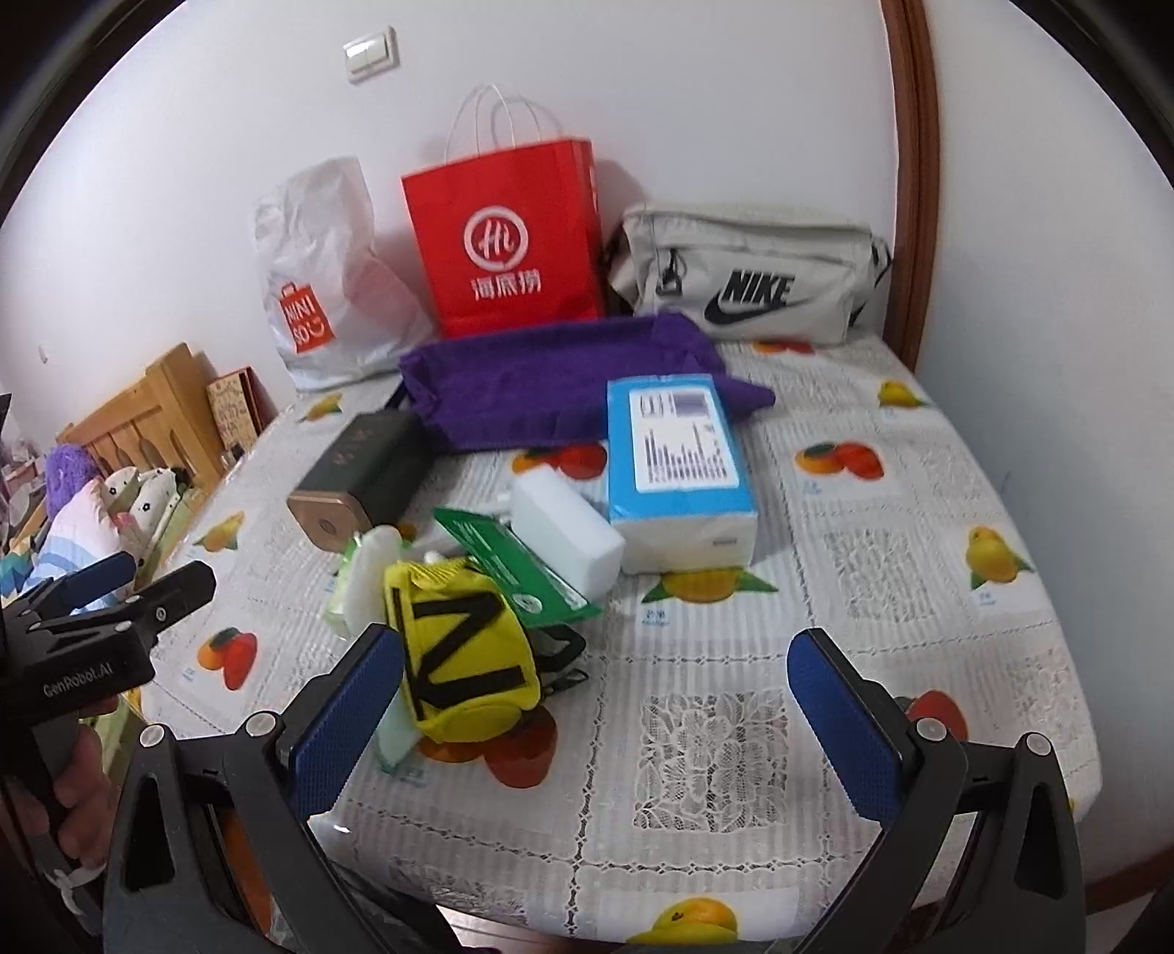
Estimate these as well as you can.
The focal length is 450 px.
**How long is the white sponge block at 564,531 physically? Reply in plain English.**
Along its longest axis, the white sponge block at 564,531 measures 8.9 cm.

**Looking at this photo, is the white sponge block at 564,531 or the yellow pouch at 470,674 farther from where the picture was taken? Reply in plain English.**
Of the white sponge block at 564,531 and the yellow pouch at 470,674, the more distant from the viewpoint is the white sponge block.

